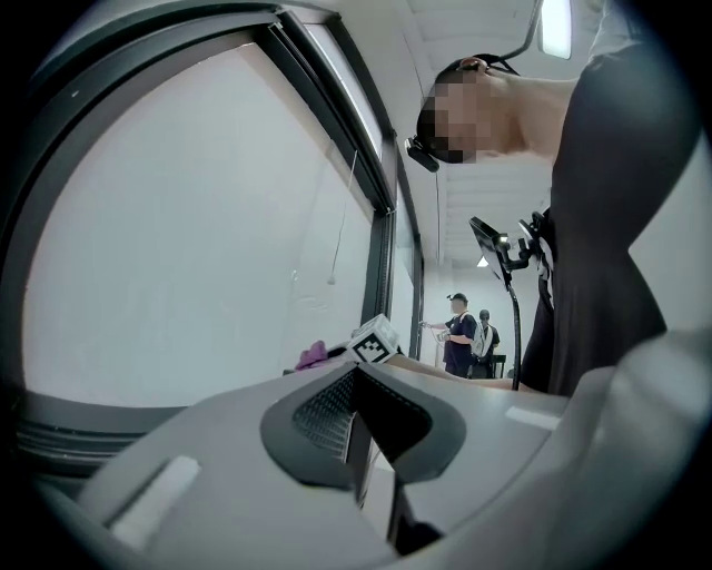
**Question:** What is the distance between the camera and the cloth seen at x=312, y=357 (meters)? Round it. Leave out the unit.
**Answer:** 0.3

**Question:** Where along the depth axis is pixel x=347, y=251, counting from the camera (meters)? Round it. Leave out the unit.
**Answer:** 0.6

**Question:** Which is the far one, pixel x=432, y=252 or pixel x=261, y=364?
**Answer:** pixel x=432, y=252

